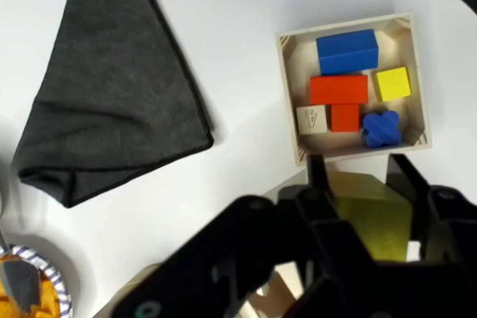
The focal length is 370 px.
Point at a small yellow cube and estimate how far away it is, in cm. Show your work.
Location: (394, 84)
Opposite edges: (376, 88), (409, 81)
Size in pixels = sqrt((409 - 376)^2 + (88 - 81)^2) = 34 px
Actual size ≈ 3.4 cm
Distance from the camera = focal length * actual size / size in pixels = 370 * 3.4 / 34 = 37.0 cm
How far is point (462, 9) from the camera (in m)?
0.406
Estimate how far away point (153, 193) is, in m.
0.452
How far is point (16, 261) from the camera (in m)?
0.439
